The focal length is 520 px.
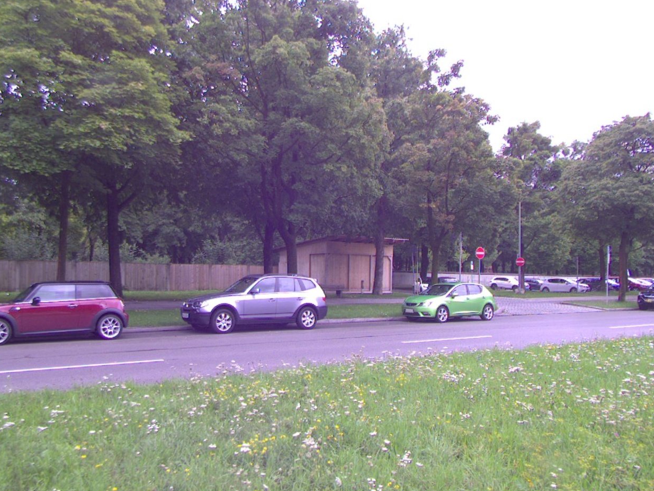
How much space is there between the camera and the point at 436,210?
2383 cm

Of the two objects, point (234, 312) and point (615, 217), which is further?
point (615, 217)

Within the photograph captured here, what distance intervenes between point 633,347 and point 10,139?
14.1 metres

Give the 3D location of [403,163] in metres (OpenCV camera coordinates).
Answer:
(3.54, -3.67, 25.07)

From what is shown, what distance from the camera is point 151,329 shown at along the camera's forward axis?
14.1m

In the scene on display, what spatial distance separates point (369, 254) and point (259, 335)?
25881mm

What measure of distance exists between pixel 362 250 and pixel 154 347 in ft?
91.7

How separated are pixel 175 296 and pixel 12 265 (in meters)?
12.9

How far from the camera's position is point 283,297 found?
15.4 meters

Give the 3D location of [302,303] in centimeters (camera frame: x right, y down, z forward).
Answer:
(-80, 171, 1593)

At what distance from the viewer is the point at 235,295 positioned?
47.6 feet

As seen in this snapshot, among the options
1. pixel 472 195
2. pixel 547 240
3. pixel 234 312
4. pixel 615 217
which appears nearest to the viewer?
pixel 234 312

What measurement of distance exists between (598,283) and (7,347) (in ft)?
149

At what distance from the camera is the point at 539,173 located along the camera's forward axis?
44983 millimetres

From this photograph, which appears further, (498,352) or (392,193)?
(392,193)

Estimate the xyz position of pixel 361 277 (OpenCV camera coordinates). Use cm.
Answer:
(239, 219, 3737)

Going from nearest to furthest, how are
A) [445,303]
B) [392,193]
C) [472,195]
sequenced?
[445,303]
[472,195]
[392,193]

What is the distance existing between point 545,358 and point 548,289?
122 ft

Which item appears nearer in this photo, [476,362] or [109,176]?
[476,362]

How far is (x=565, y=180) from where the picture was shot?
33453mm

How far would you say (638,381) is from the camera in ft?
19.7

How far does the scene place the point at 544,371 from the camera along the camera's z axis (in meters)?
6.64

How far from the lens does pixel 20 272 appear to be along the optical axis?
2967 centimetres
